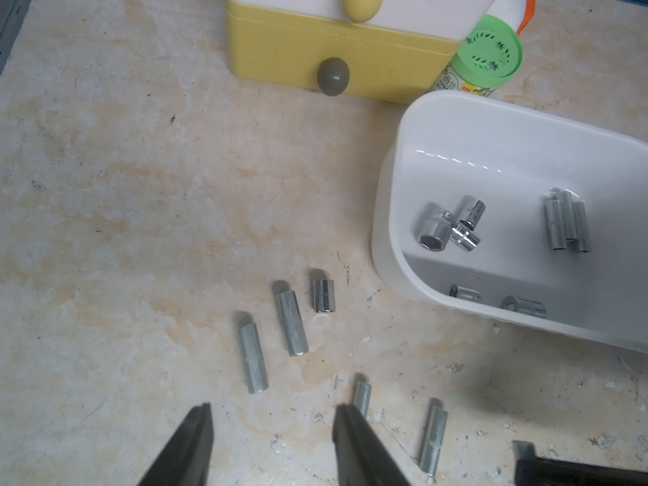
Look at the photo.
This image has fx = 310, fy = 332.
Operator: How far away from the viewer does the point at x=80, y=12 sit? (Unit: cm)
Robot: The z-distance from the camera to the point at x=80, y=12 is 28.2 centimetres.
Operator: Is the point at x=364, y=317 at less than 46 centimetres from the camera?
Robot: Yes
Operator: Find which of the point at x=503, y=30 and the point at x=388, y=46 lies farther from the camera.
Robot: Of the point at x=503, y=30 and the point at x=388, y=46, the one sitting further away is the point at x=503, y=30.
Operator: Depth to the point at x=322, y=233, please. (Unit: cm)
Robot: The point at x=322, y=233 is at a depth of 28.2 centimetres.
